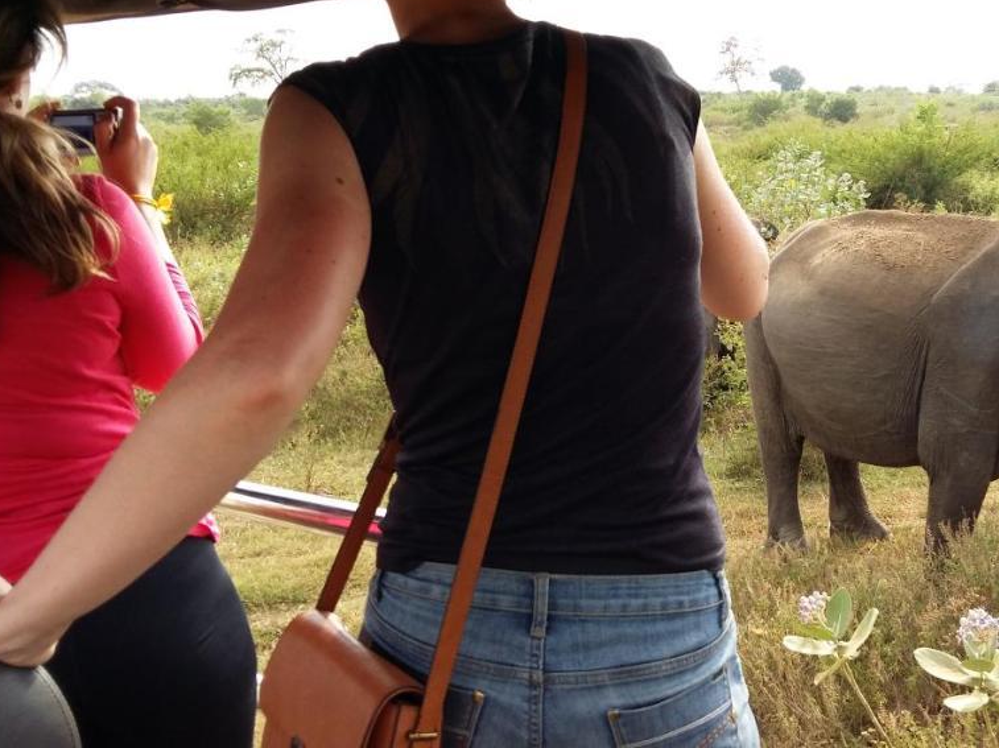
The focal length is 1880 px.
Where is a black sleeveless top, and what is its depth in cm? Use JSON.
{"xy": [477, 282], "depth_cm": 177.7}
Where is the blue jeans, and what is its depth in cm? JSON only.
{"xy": [577, 658], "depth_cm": 180.9}
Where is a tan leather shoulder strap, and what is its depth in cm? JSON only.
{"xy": [511, 395], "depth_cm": 175.8}
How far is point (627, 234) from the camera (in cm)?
183.7
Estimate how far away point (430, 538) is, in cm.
180.7
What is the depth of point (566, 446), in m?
1.810
